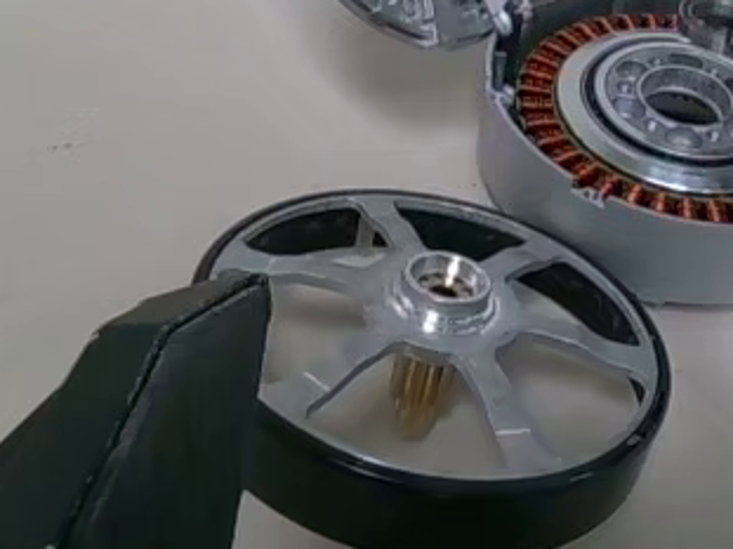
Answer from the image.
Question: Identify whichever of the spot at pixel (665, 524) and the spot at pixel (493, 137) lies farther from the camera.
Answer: My answer is the spot at pixel (493, 137).

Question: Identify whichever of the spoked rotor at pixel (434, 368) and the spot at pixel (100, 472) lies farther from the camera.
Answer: My answer is the spoked rotor at pixel (434, 368).

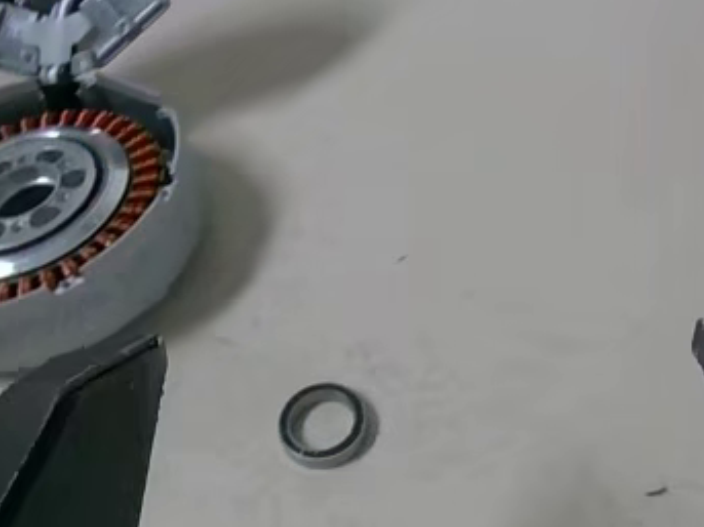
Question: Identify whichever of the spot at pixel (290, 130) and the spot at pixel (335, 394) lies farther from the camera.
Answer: My answer is the spot at pixel (290, 130).

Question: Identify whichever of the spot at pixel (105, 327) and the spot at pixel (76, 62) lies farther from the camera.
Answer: My answer is the spot at pixel (76, 62).

